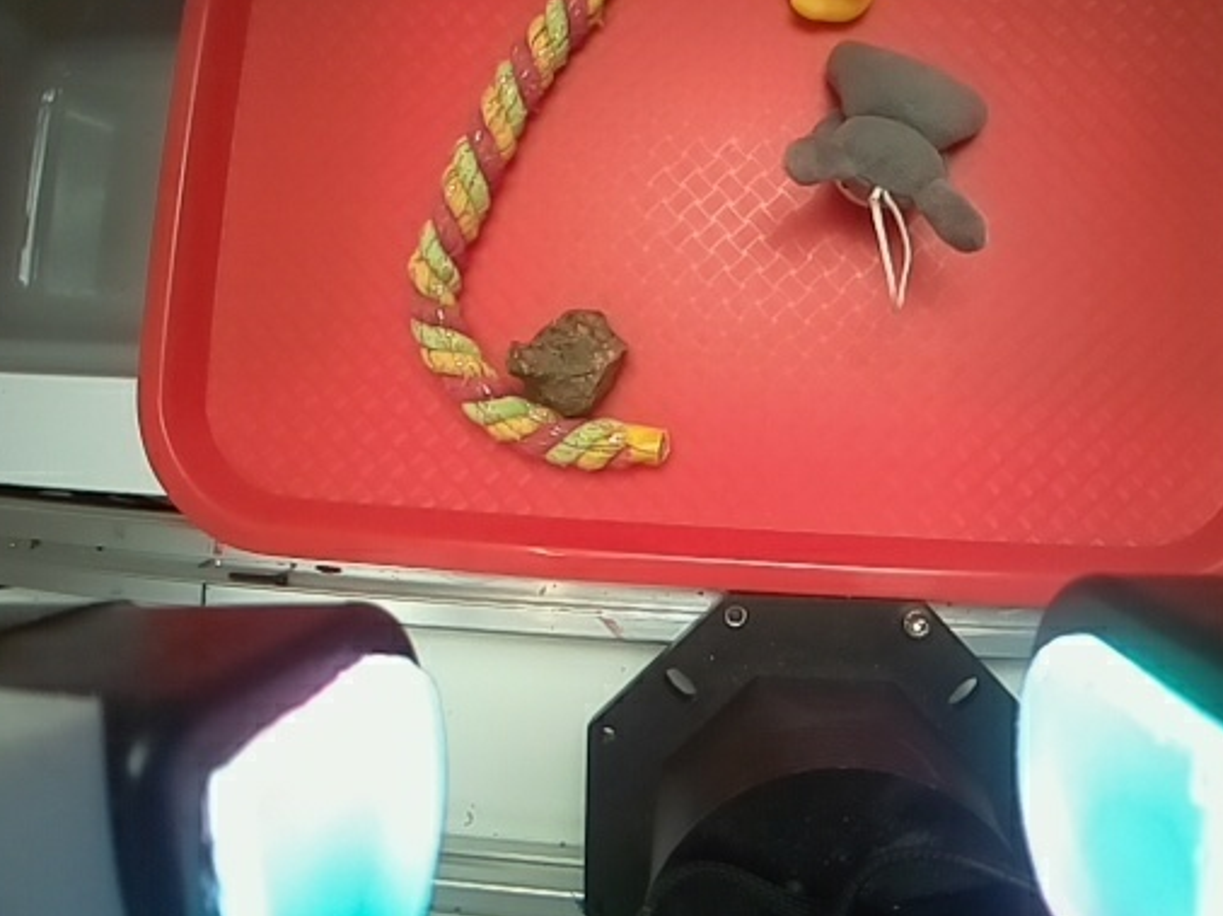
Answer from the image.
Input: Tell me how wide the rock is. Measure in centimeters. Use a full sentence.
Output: The rock is roughly 3.6 cm across.
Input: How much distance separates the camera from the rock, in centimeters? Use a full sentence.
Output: Looking through the camera, the rock is about 26.3 cm away.
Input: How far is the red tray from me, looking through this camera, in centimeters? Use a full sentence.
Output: In camera coordinates, the red tray has a depth of 28.5 cm.
